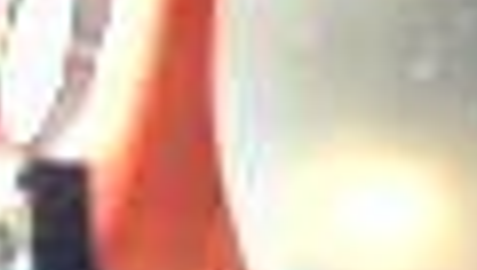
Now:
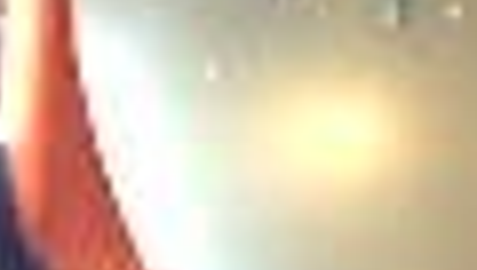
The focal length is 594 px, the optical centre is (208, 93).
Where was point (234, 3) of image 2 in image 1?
[372, 86]
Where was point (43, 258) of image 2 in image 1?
out of view
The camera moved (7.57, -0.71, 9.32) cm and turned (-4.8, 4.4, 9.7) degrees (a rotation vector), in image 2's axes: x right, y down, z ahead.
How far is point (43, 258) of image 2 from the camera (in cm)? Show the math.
Same point in image 1: out of view, so can't triangulate
Depth ~ 110.7 cm
